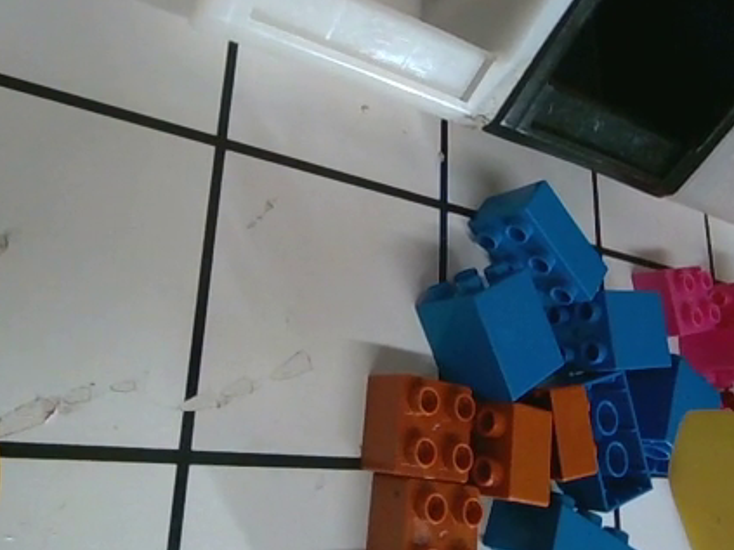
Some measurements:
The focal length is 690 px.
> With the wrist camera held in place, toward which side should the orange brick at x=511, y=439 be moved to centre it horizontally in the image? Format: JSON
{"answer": "left"}
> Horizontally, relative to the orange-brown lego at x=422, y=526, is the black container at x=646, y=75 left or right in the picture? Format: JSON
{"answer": "right"}
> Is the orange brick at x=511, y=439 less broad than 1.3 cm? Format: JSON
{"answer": false}
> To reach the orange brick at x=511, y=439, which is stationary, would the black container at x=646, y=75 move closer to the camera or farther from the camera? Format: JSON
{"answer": "closer"}
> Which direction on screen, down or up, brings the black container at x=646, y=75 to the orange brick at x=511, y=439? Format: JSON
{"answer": "down"}
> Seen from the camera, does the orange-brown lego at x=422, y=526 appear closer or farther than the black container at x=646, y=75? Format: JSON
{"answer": "closer"}
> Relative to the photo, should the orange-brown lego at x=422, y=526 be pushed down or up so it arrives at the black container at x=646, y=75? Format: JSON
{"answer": "up"}
